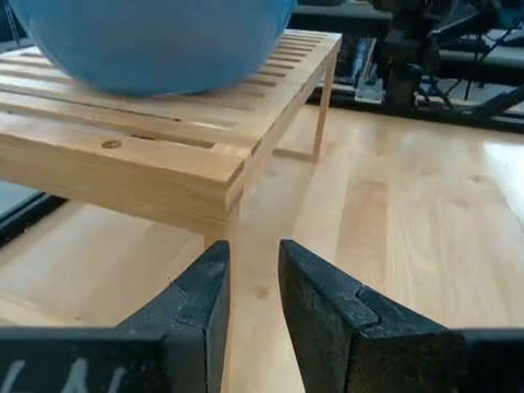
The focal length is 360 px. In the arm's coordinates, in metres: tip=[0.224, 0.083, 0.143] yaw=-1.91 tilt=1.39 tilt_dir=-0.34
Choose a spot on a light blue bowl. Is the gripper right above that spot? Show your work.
Light blue bowl: pixel (138, 47)
Going straight down, the gripper lands: below the picture
Error right in the picture ≈ -0.053 m
Error up in the picture ≈ 0.102 m
Picture right, in the arm's axes = (cos(yaw), sin(yaw)) = (cos(-1.91), sin(-1.91)) = (-0.333, -0.943)
Picture up, in the arm's axes = (-sin(yaw), cos(yaw)) = (0.943, -0.333)
Move = error right × picture right + error up × picture up = -0.053 × (-0.333, -0.943) + 0.102 × (0.943, -0.333) = (0.114, 0.016) m
Target = tip + move = (0.224, 0.083) + (0.114, 0.016) = (0.338, 0.099) m
Length of the move = √(0.114² + 0.016²) = 0.115 m
Lined up (within 0.02 m)? 0.115 ≥ 0.02, so no
